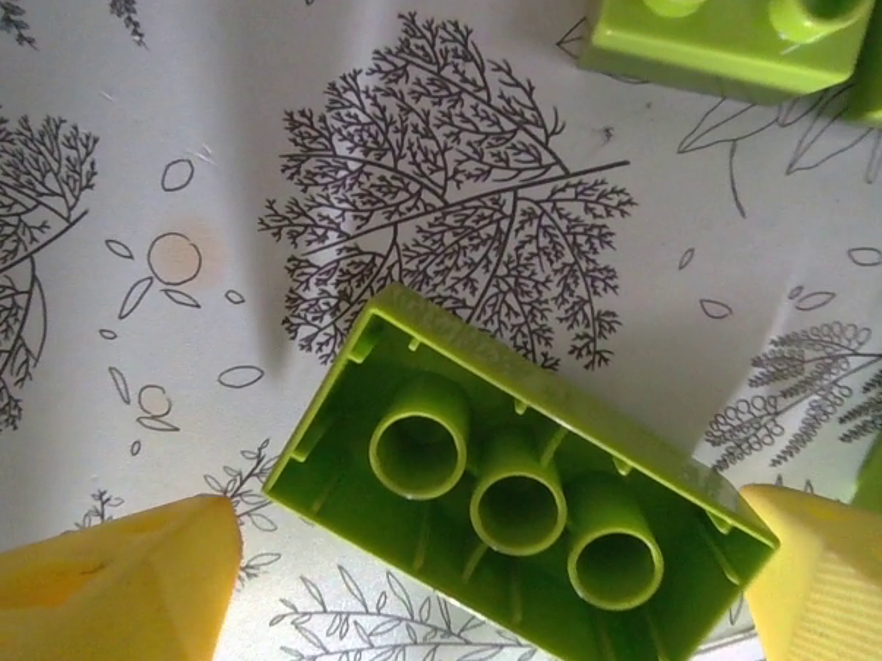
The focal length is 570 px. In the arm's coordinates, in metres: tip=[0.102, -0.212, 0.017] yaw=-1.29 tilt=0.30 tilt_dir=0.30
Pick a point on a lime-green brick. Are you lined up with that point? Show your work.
Lime-green brick: at (762, 31)
Spot straight below the gripper: (484, 519)
Gap right in the picture ~ 0.035 m
Gap up in the picture ~ 0.070 m
Picture right, in the arm's axes = (cos(yaw), sin(yaw)) = (cos(-1.29), sin(-1.29)) = (0.277, -0.961)
Picture up, in the arm's axes = (-sin(yaw), cos(yaw)) = (0.961, 0.277)
Move = gap right * picture right + gap up * picture up = 0.035 * (0.277, -0.961) + 0.070 * (0.961, 0.277) = (0.077, -0.014) m
Target = tip + move = (0.102, -0.212) + (0.077, -0.014) = (0.179, -0.226) m
Distance to move = sqrt(0.077**2 + (-0.014)**2) = 0.078 m
Lined up (within 0.02 m)? 0.078 >= 0.02, so no
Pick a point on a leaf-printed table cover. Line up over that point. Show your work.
Leaf-printed table cover: at (245, 145)
Spot straight below the gripper: (484, 519)
Gap right in the picture ~ -0.038 m
Gap up in the picture ~ 0.061 m
Picture right, in the arm's axes = (cos(yaw), sin(yaw)) = (cos(-1.29), sin(-1.29)) = (0.277, -0.961)
Picture up, in the arm's axes = (-sin(yaw), cos(yaw)) = (0.961, 0.277)
Move = gap right * picture right + gap up * picture up = -0.038 * (0.277, -0.961) + 0.061 * (0.961, 0.277) = (0.048, 0.053) m
Target = tip + move = (0.102, -0.212) + (0.048, 0.053) = (0.150, -0.159) m
Distance to move = sqrt(0.048**2 + 0.053**2) = 0.072 m
Lined up already (within 0.02 m)? 0.072 >= 0.02, so no
